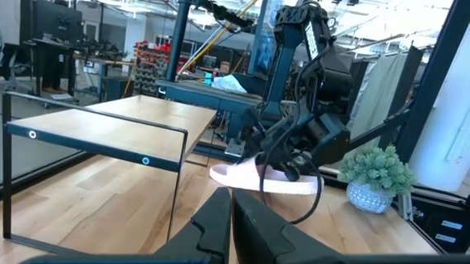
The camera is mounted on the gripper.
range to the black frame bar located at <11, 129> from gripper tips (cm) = 29.5
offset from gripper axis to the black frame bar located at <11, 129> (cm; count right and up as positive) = -22.7, -2.1
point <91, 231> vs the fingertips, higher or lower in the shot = lower
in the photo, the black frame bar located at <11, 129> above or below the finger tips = above
